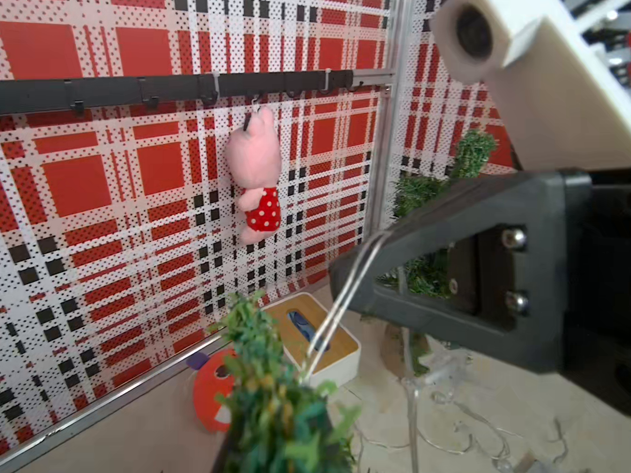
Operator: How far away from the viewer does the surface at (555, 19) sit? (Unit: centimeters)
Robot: Somewhere near 11.4 cm.
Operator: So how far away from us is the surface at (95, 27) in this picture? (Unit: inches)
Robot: Somewhere near 13.3 in.
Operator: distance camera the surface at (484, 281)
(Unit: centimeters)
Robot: Close to 13.4 cm.
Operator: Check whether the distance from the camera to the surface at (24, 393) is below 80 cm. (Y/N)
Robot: Y
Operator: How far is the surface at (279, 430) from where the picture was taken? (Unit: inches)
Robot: Around 3.0 in.
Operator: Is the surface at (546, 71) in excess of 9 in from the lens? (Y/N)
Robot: N
